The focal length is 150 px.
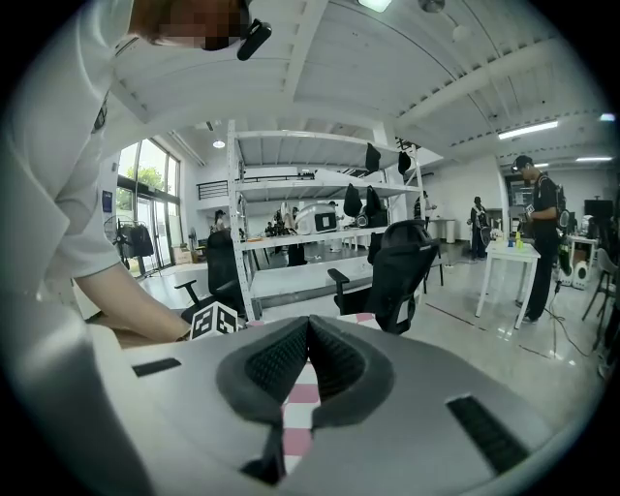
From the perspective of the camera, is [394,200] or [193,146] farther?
[193,146]

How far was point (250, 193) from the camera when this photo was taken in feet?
3.554

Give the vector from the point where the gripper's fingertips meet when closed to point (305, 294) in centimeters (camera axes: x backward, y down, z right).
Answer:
(-179.4, 60.9, -5.4)

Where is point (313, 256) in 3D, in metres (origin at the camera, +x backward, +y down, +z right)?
(-3.807, 0.275, 0.085)

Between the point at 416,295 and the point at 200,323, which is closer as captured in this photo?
the point at 200,323

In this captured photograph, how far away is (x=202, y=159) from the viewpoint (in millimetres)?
5365

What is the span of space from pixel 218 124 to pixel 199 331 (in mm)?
6281

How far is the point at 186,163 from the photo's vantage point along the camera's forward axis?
4.633m

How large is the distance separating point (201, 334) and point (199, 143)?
7556mm

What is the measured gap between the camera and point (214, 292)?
1.325 metres

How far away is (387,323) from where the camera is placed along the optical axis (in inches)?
31.54

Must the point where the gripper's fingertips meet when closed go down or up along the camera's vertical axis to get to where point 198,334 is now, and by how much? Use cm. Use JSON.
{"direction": "down", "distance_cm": 9.7}

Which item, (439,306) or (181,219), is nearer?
(439,306)

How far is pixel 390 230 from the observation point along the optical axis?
689 mm

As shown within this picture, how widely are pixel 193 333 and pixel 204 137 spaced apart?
23.448ft

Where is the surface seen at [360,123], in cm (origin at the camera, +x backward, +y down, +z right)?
(-173.7, -182.7, 75.7)

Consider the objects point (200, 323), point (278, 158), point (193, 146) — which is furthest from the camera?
point (193, 146)

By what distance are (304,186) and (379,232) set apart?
30.66 inches

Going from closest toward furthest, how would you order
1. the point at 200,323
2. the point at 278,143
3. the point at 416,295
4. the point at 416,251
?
the point at 200,323 < the point at 416,251 < the point at 278,143 < the point at 416,295

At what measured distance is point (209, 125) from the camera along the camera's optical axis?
3.375 metres

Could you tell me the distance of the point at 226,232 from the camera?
1.381 m

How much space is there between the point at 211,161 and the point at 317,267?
24.853ft

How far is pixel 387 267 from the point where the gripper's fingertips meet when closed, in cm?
69.4

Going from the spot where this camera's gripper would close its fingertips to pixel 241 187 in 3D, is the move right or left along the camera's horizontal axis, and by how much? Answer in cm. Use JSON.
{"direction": "left", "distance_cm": 47.2}

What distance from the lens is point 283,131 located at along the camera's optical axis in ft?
3.100

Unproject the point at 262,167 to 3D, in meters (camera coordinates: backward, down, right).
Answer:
(-1.504, -0.899, -0.549)

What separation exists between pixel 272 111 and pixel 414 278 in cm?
231.0
